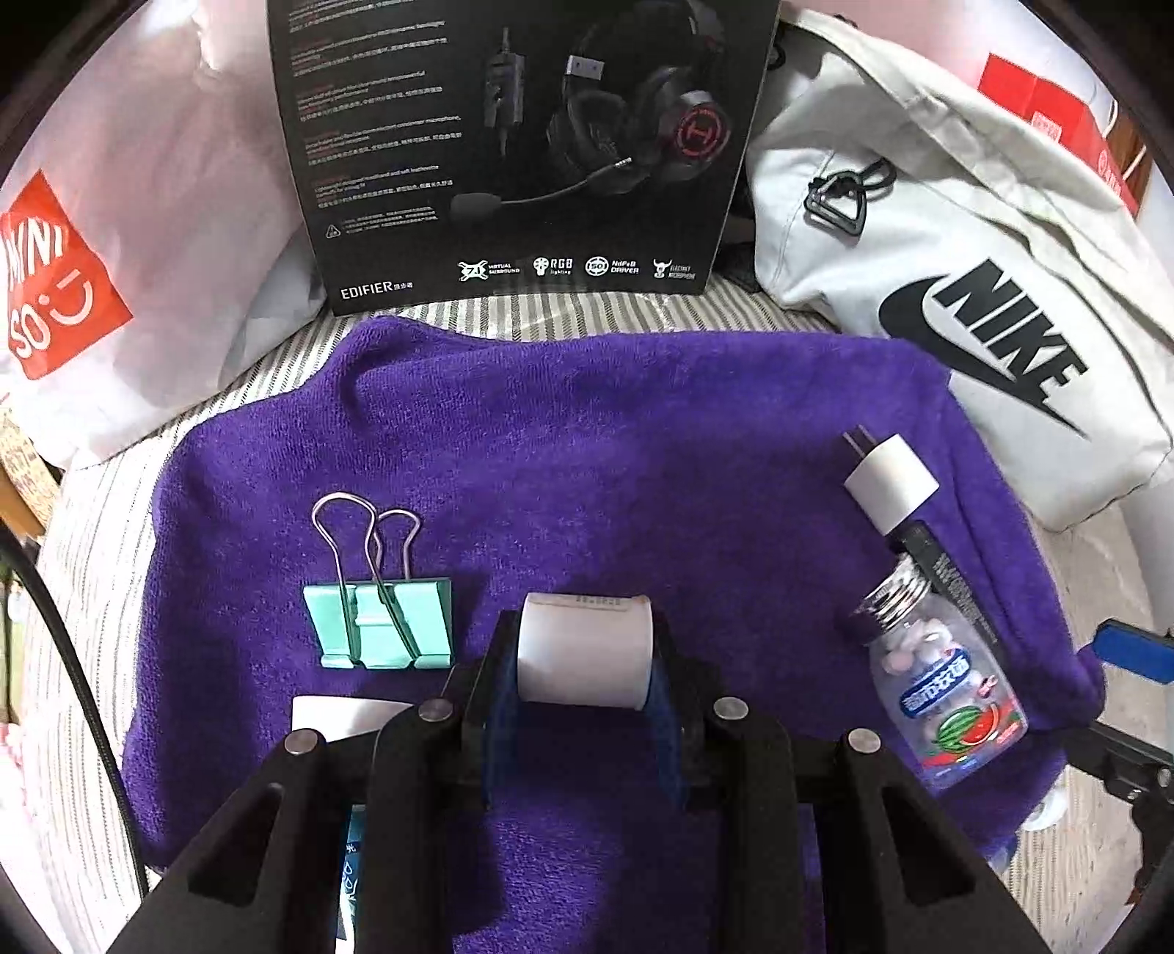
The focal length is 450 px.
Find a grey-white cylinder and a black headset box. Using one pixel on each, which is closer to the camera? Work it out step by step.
Grey-white cylinder: pixel (585, 650), depth ≈ 9.8 cm
Black headset box: pixel (475, 147), depth ≈ 14.0 cm
Comparison: 9.8 < 14.0
Closer to the camera: grey-white cylinder
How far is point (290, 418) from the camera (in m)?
0.122
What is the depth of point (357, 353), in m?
0.131
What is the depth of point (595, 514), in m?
0.148
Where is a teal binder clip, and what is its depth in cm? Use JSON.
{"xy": [381, 624], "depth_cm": 11.1}
